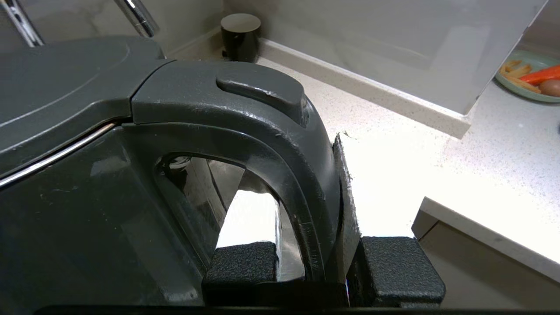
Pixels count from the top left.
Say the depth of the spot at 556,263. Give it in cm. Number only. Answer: 41.6
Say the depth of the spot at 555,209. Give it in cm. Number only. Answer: 46.8
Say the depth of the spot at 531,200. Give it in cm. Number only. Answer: 47.8
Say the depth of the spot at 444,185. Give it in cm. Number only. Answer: 49.4
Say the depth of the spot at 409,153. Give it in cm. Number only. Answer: 54.0
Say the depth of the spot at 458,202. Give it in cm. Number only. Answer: 47.2
